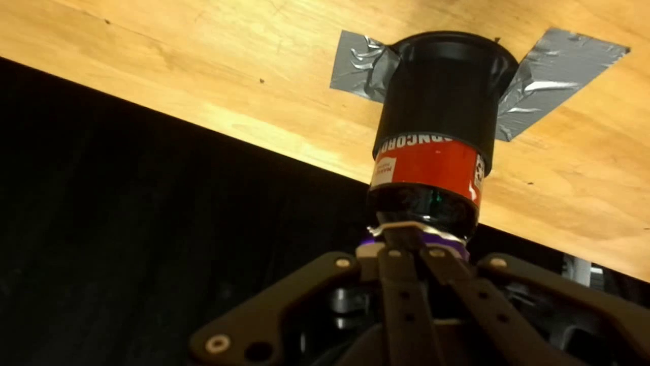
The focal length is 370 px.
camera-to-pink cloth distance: pink cloth not visible
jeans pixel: no jeans in this image
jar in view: yep
